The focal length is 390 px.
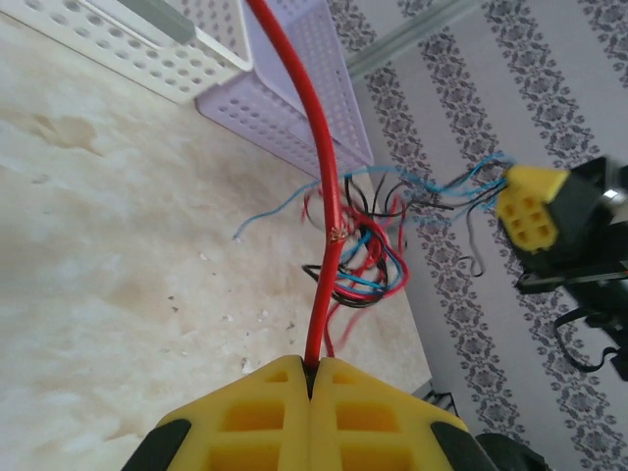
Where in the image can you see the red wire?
(324, 186)

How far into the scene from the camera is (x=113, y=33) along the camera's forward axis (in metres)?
0.263

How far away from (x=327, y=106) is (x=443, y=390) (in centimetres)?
56.2

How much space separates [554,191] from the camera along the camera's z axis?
0.903 ft

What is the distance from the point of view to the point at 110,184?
0.874ft

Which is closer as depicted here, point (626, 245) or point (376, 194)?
point (626, 245)

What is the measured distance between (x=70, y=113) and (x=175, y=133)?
3.65 inches

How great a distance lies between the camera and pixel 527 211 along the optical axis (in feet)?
0.951

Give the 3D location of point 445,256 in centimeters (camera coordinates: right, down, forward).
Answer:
(27.2, 3.5, 75.9)

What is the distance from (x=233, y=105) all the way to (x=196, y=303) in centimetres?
19.4

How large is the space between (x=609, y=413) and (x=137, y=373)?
712mm

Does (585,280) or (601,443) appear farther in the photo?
(601,443)

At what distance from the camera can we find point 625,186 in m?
0.310

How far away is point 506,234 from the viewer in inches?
12.34

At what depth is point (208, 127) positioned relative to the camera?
0.385 m

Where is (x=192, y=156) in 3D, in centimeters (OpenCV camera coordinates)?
(-10.4, -7.5, 35.0)

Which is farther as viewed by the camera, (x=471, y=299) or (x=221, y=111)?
(x=471, y=299)

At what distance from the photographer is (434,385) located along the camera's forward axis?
743 mm
